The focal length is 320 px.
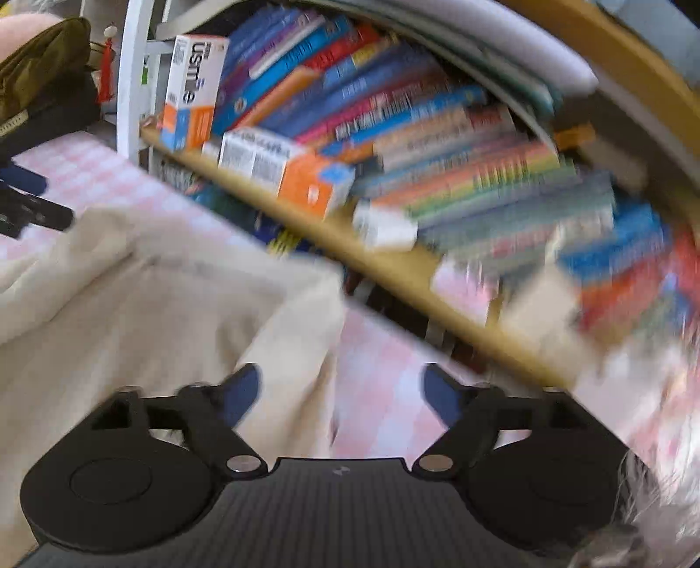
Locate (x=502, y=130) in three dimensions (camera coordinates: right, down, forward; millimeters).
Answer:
(150, -146, 246)

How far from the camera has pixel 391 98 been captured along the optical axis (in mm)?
264

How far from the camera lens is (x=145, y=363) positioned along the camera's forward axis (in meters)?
0.216

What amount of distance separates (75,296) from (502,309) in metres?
0.412

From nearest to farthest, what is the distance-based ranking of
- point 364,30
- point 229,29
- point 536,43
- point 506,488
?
point 506,488
point 536,43
point 364,30
point 229,29

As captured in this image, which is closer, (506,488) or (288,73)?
(506,488)

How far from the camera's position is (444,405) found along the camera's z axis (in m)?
0.102

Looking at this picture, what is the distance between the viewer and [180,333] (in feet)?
0.799

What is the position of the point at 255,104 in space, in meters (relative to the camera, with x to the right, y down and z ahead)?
(-0.096, -0.216, 0.327)

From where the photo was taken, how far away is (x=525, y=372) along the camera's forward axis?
0.921 feet

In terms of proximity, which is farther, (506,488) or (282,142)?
(282,142)

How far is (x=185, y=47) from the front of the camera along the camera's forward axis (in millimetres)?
250

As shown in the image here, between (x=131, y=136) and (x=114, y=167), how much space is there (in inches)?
2.09

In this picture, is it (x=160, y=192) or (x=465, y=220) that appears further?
(x=160, y=192)

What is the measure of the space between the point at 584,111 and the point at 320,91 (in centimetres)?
28.1

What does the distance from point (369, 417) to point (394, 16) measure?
31.3 centimetres

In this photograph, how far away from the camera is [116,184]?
13.78 inches

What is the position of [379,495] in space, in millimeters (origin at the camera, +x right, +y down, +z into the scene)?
(7, 35, 48)

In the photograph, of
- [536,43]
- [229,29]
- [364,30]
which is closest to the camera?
[536,43]

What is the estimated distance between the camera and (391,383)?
27.7cm

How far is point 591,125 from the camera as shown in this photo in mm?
228

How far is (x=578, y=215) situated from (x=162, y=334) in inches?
14.93

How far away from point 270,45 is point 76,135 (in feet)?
1.429
